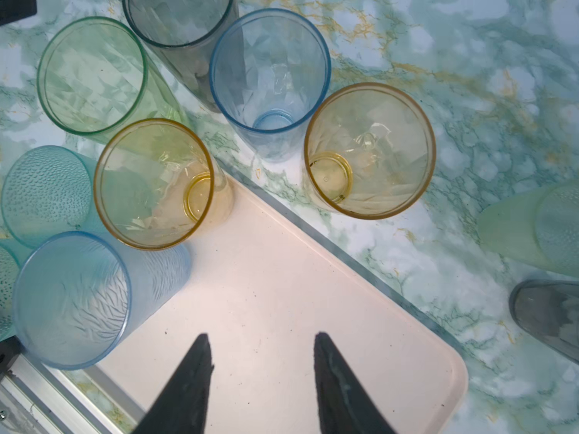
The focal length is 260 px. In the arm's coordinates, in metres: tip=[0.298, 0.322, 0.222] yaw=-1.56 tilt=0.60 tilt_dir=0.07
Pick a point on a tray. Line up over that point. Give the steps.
Tray: at (270, 280)
Spot straight below the gripper: (263, 273)
Gap right in the image ≈ 0.009 m
Gap up in the image ≈ -0.007 m
Image right, in the arm's axes = (cos(yaw), sin(yaw)) = (cos(-1.56), sin(-1.56)) = (0.011, -1.000)
Image up, in the arm's axes = (-sin(yaw), cos(yaw)) = (1.000, 0.011)
Move = gap right × image right + gap up × image up = 0.009 × (0.011, -1.000) + (-0.007) × (1.000, 0.011) = (-0.007, -0.009) m
Target = tip + move = (0.298, 0.322) + (-0.007, -0.009) = (0.291, 0.313) m
Distance to move = √((-0.007)² + (-0.009)²) = 0.011 m
Lined up to begin with (within 0.02 m)? 0.011 < 0.02, so yes
